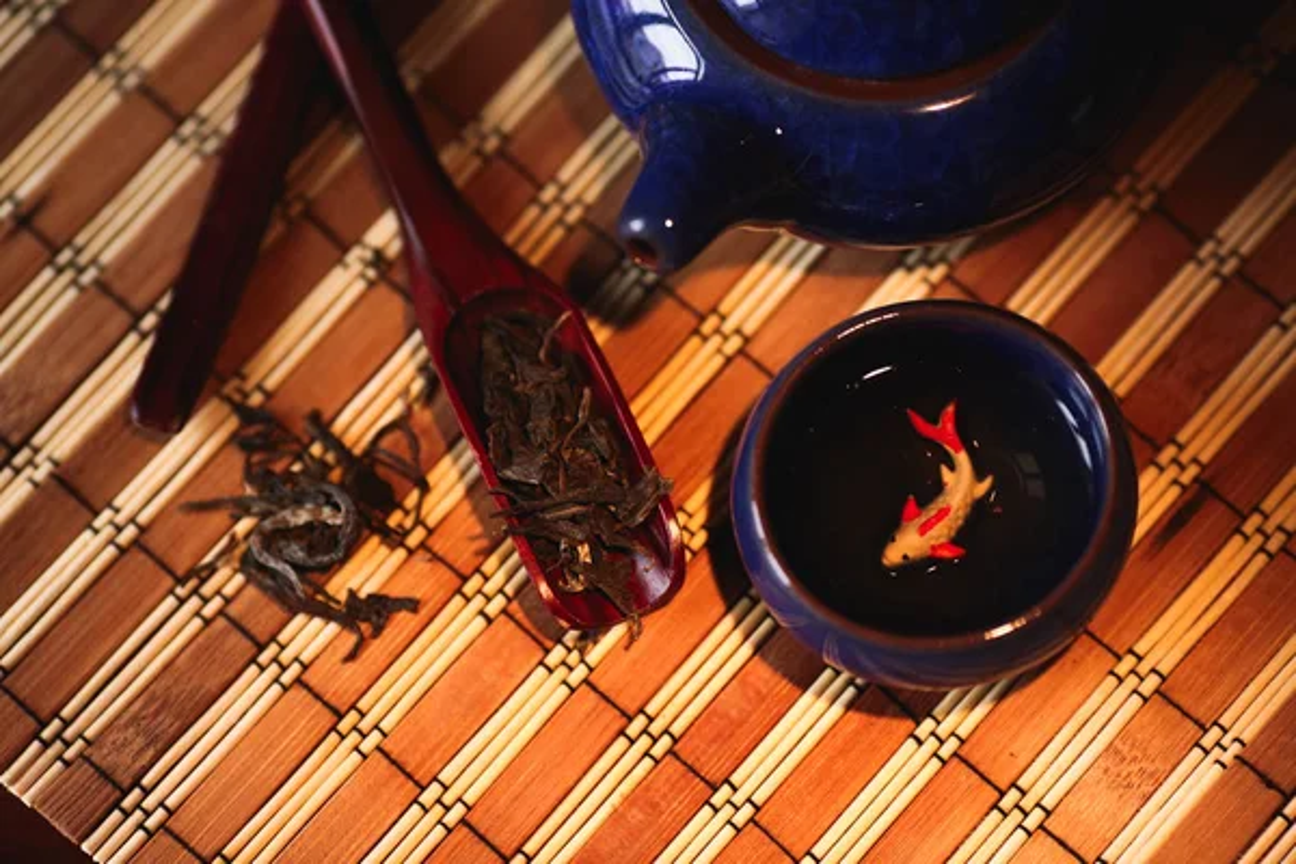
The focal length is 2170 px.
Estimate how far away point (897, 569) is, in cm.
35.8
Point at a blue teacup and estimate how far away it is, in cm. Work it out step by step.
Pixel: (919, 517)
Edges: (737, 517), (1135, 474)
Size in the image = √((1135 - 737)² + (517 - 474)²) = 400 px
Physical size ≈ 6.6 cm
Depth = focal length · physical size / size in the image = 2170 · 6.6 / 400 = 35.8 cm
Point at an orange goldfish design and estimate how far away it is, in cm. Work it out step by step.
Pixel: (945, 506)
Edges: (919, 560), (955, 402)
Size in the image = √((955 - 919)² + (560 - 402)²) = 162 px
Physical size ≈ 2.7 cm
Depth = focal length · physical size / size in the image = 2170 · 2.7 / 162 = 36.2 cm
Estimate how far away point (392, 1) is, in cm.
39.2
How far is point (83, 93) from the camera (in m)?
0.394
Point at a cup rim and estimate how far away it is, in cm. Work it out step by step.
Pixel: (942, 314)
Edges: (748, 439), (1115, 482)
Size in the image = √((1115 - 748)² + (482 - 439)²) = 370 px
Physical size ≈ 5.9 cm
Depth = focal length · physical size / size in the image = 2170 · 5.9 / 370 = 34.6 cm
